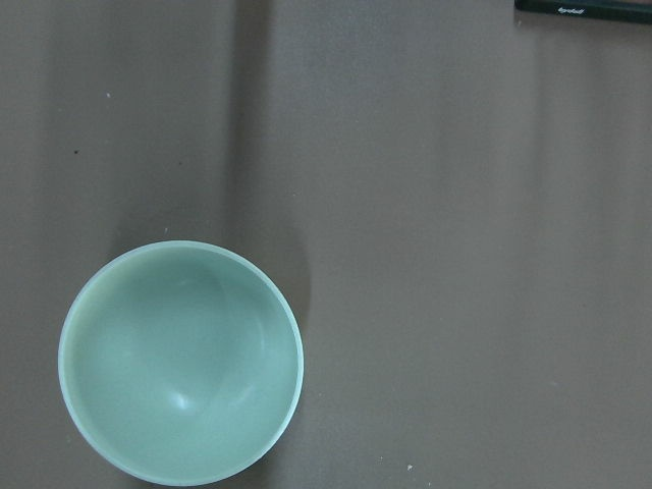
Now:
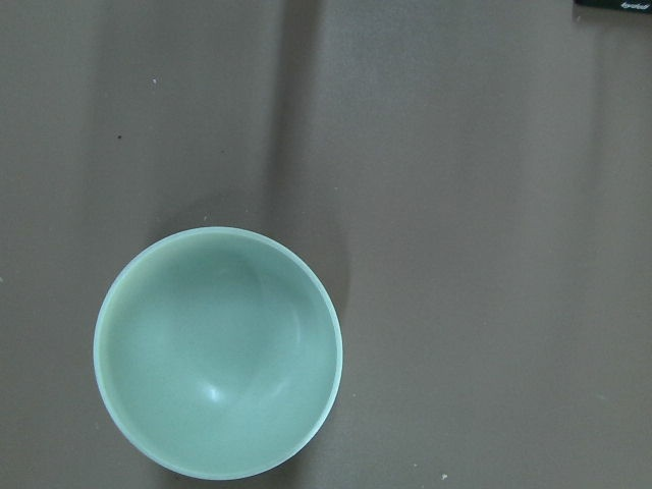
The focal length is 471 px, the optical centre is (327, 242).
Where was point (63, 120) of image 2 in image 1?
[17, 137]
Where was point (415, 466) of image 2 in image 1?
[381, 459]
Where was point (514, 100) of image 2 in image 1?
[461, 104]
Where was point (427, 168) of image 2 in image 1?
[381, 172]
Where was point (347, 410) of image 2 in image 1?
[314, 409]
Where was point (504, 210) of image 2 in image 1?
[456, 210]
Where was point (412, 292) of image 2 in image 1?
[371, 293]
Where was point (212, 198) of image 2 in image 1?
[172, 209]
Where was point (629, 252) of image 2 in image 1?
[573, 245]
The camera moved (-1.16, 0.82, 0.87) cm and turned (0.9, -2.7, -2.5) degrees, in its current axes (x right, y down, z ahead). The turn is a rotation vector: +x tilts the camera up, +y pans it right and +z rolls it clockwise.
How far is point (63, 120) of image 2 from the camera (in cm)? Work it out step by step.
Match in image 1: (17, 137)
Lens distortion: small
With the camera's turn undone = (17, 137) rotated by (-0.9, 2.7, 2.5) degrees = (53, 135)
Parallax in y = 135 - 120 = 15 px
Pixels from centre = 135 - 242 = -107 px
Depth = (focal length * move down - pixels from centre * move ahead) / parallax = (471 * 0.82 - (-107) * 0.87) / 15 = (386.22 - (-93.09)) / 15 = 479.31 / 15 = 32.0 cm
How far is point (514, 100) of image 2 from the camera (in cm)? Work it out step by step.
Match in image 1: (461, 104)
Lens distortion: small
With the camera's turn undone = (461, 104) rotated by (-0.9, 2.7, 2.5) degrees = (491, 117)
Parallax in x = 491 - 514 = -23 px
Pixels from centre = 491 - 327 = 164 px
Depth = (focal length * move right - pixels from centre * move ahead) / parallax = (471 * (-1.16) - 164 * 0.87) / (-23) = (-546.36 - 142.68) / (-23) = -689.04 / (-23) = 30.0 cm
